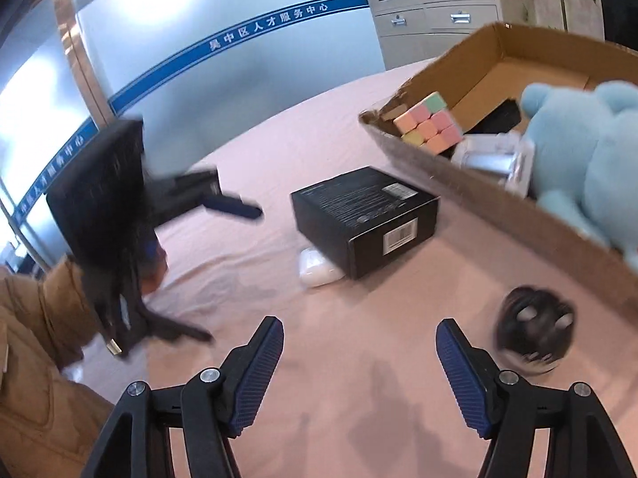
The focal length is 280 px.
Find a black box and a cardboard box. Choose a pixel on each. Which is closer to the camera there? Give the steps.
Black box: at (364, 216), depth ~ 22.8 cm
Cardboard box: at (489, 68), depth ~ 36.9 cm
Compare the depths: 22.8 < 36.9
Answer: black box
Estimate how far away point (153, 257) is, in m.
0.176
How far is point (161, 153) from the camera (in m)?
1.126
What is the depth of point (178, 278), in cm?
33.6
